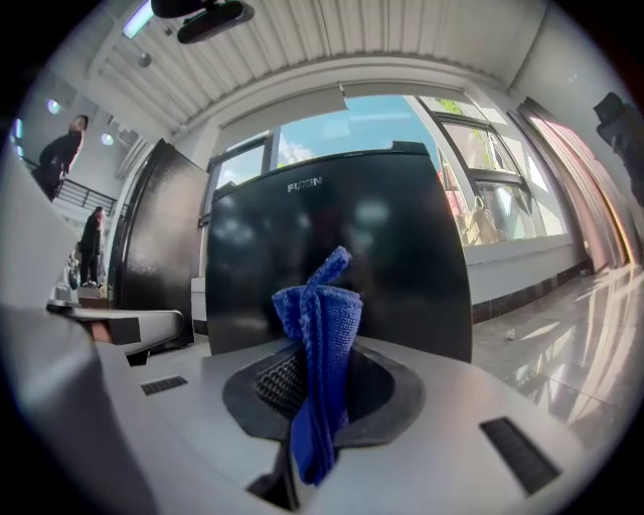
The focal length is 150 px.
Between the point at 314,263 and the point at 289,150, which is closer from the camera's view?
the point at 314,263

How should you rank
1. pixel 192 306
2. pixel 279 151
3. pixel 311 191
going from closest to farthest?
pixel 311 191 < pixel 192 306 < pixel 279 151

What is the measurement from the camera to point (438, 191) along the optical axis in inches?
6.89

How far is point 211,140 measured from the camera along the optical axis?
1.454m

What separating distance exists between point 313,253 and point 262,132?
75.08 inches

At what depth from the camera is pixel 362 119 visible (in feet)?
4.505

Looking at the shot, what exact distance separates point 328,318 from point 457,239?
199 millimetres

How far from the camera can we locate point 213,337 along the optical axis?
0.685ft

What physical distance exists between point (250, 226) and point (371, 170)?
198mm

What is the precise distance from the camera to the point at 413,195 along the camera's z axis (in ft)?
0.588

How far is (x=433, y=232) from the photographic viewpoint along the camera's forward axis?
0.169 metres

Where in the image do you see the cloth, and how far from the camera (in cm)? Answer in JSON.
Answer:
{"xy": [325, 331], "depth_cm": 8.2}

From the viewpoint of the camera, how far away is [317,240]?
19.1 cm

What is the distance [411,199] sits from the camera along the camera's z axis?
0.587 feet

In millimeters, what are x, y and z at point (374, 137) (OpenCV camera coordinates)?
(512, -1279, 1301)

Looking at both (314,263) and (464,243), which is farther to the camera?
(464,243)

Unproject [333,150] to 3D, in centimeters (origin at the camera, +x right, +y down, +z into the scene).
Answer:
(7.6, -109.0, 133.1)
